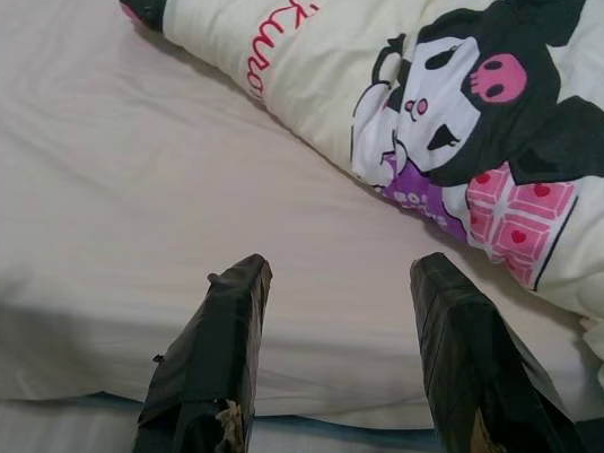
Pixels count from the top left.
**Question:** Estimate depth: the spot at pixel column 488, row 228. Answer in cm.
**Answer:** Roughly 30.2 cm from the viewpoint.

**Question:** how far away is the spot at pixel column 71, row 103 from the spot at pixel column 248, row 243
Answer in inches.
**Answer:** Around 10.1 in.

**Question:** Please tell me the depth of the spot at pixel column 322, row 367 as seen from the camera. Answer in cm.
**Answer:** The depth is 36.7 cm.

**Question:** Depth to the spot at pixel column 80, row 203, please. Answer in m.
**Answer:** I'd estimate 0.406 m.

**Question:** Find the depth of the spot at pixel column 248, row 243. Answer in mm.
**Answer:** I'd estimate 383 mm.

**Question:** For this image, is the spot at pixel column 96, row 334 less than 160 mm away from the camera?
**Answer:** no

